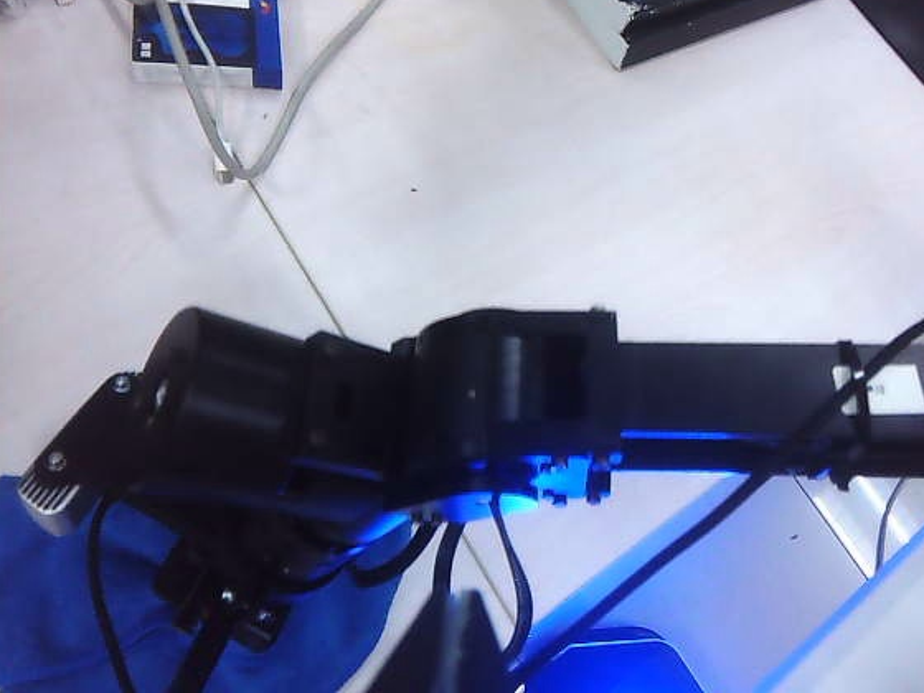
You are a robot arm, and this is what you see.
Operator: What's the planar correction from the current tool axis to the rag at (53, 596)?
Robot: Left 23.0 cm, down 23.2 cm
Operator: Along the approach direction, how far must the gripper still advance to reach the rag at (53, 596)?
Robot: 18.9 cm
